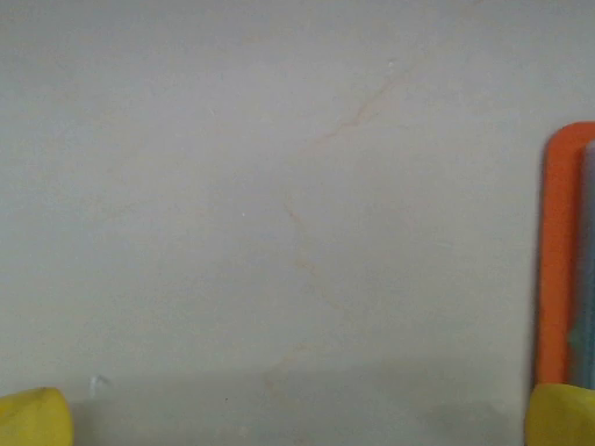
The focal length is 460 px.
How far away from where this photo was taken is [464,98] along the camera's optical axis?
0.11 metres

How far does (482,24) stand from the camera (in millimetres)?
108

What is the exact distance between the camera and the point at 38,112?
0.335ft

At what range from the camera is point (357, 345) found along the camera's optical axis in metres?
0.11

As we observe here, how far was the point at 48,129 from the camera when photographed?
102 mm

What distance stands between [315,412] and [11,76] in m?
0.10

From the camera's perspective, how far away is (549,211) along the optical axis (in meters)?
0.11

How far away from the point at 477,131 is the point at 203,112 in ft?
0.21

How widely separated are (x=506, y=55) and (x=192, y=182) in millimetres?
79

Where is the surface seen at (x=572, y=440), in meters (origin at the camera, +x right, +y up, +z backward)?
(0.048, -0.038, -0.078)

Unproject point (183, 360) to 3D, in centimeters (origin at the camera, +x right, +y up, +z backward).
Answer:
(-2.7, -3.3, -10.7)

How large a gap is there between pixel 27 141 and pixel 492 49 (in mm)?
109

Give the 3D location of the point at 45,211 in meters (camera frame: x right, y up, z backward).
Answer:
(-0.058, 0.003, -0.103)

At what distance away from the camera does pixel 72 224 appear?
0.340 ft

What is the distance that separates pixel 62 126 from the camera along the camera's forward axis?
0.336ft

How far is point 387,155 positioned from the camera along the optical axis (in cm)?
10.8

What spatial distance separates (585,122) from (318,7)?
0.224 ft

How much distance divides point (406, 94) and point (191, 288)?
67 mm
